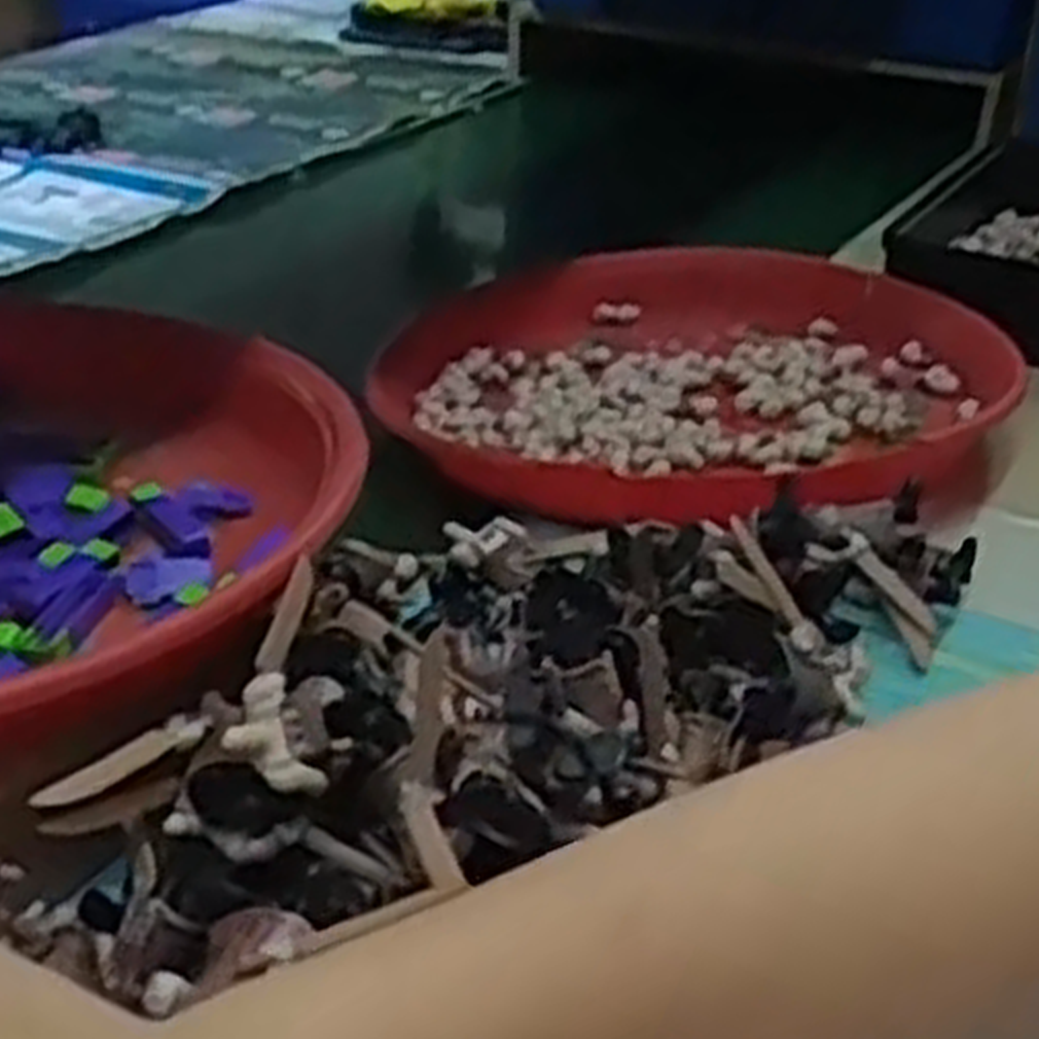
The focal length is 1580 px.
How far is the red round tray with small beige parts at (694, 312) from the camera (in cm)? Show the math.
Edges: (364, 380), (1028, 380)
Actual size ≈ 34.6 cm
Apparent size = 1028 − 364 = 664 px
Distance = focal length × actual size / apparent size = 1580 × 34.6 / 664 = 82.3 cm
